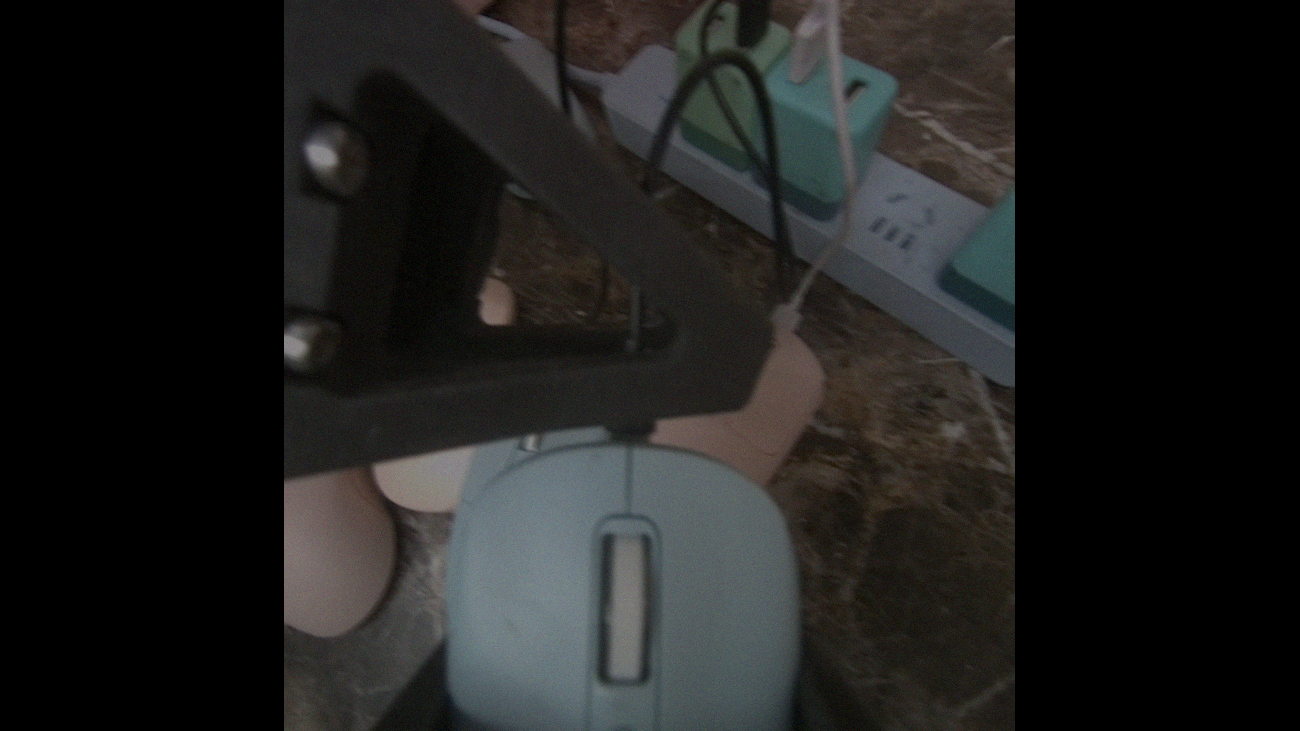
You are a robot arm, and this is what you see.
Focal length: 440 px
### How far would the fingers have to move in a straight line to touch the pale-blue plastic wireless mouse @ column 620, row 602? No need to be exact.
Something like 34mm.

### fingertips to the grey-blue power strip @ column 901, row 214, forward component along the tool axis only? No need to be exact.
128mm.

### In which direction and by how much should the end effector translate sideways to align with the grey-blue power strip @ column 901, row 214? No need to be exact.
Should be 113mm right.

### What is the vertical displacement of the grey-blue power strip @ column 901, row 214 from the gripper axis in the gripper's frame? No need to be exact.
About 64mm up.

